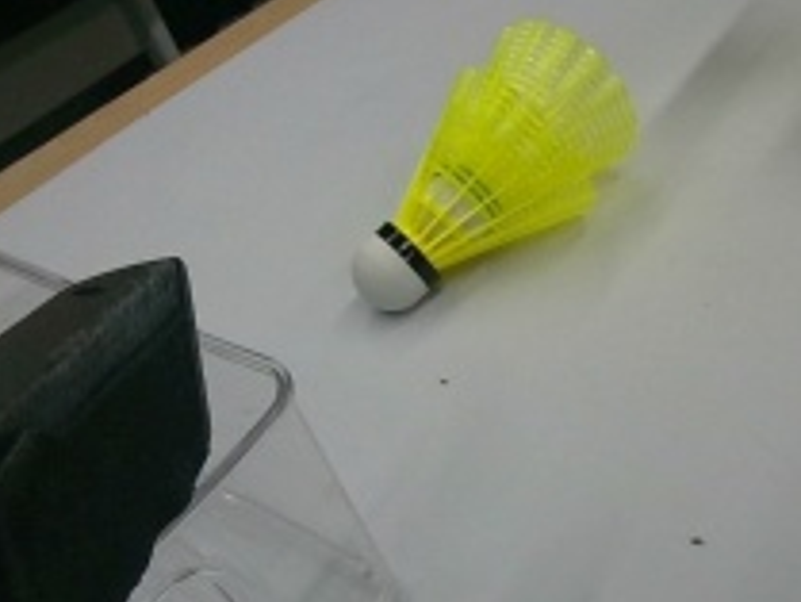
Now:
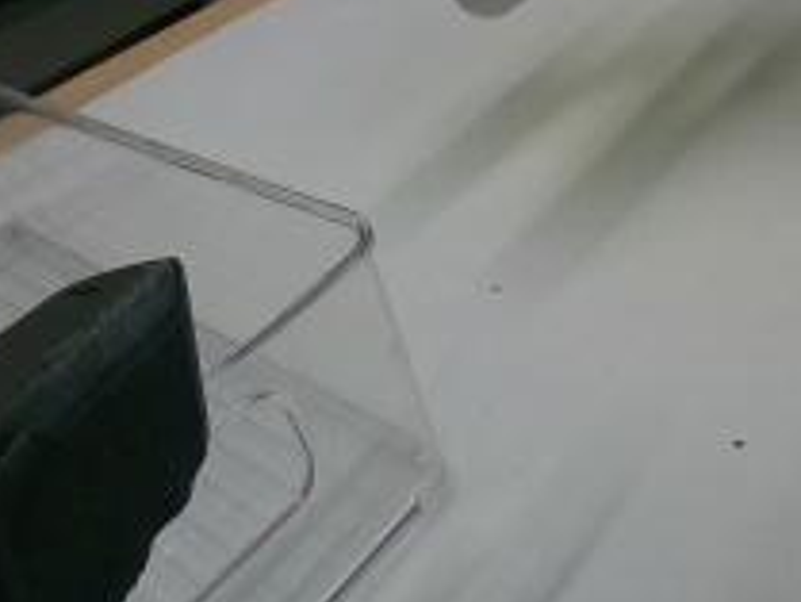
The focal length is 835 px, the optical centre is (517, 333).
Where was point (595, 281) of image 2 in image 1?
[546, 366]
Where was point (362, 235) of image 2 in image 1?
[281, 385]
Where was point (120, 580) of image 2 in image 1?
on the gripper
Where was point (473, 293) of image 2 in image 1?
[422, 387]
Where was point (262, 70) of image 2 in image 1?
[200, 152]
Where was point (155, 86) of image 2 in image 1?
[91, 175]
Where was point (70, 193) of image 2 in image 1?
out of view
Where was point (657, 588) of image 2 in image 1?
out of view
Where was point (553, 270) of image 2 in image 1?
[502, 356]
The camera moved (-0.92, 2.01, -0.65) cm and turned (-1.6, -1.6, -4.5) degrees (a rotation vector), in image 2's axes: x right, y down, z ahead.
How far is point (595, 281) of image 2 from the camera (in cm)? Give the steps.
Match in image 1: (546, 366)
Lens distortion: small
Corrected for the turn = (546, 366) rotated by (1.6, 1.6, 4.5) degrees = (568, 346)
Parallax in y = 346 - 281 = 65 px
Pixels from centre = 346 - 333 = 13 px
Depth = (focal length · move down - pixels from centre · move ahead) / parallax = (835 · 2.01 - 13 · (-0.65)) / 65 = (1678.35 - (-8.45)) / 65 = 1686.8 / 65 = 26.0 cm
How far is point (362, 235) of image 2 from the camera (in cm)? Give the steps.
Match in image 1: (281, 385)
Lens distortion: small
Corrected for the turn = (281, 385) rotated by (1.6, 1.6, 4.5) degrees = (304, 344)
Parallax in y = 344 - 235 = 109 px
Pixels from centre = 344 - 333 = 11 px
Depth = (focal length · move down - pixels from centre · move ahead) / parallax = (835 · 2.01 - 11 · (-0.65)) / 109 = (1678.35 - (-7.15)) / 109 = 1685.5 / 109 = 15.5 cm
